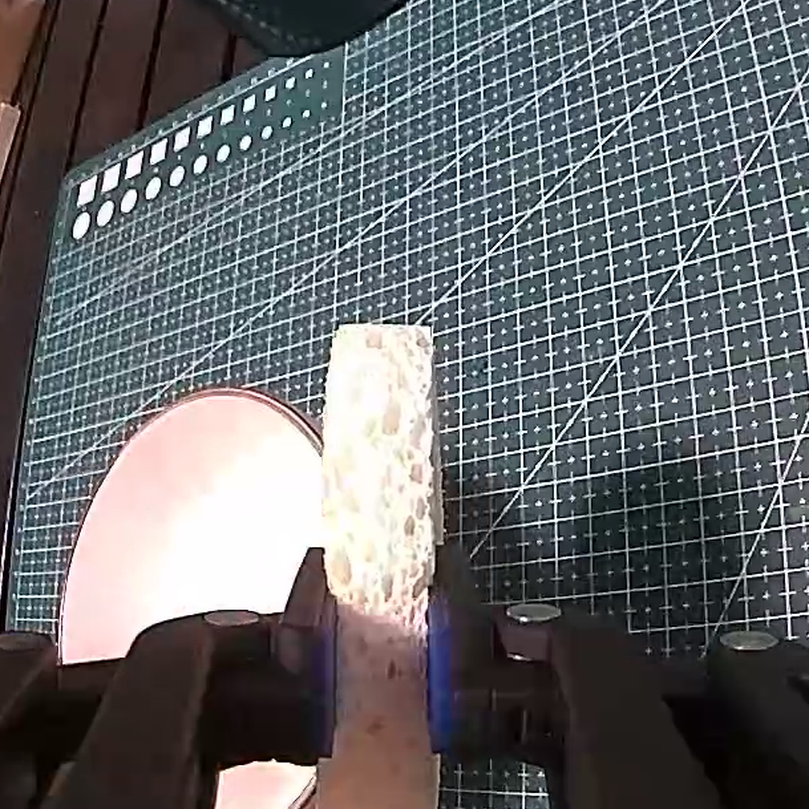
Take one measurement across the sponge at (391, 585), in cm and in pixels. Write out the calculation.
Real span: about 1.3 cm
Edge pixels: (328, 584), (430, 586)
Span in the image = sqrt((430 - 328)^2 + (586 - 584)^2) = 102 px
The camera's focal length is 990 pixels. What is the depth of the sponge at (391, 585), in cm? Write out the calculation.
Depth = focal length * real span / span in the image = 990 * 1.3 / 102 = 12.6 cm
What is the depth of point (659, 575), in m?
0.218
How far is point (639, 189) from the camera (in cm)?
25.4
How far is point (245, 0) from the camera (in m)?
0.345
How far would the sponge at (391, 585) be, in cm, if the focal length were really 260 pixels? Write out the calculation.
Depth = focal length * real span / span in the image = 260 * 1.3 / 102 = 3.3 cm
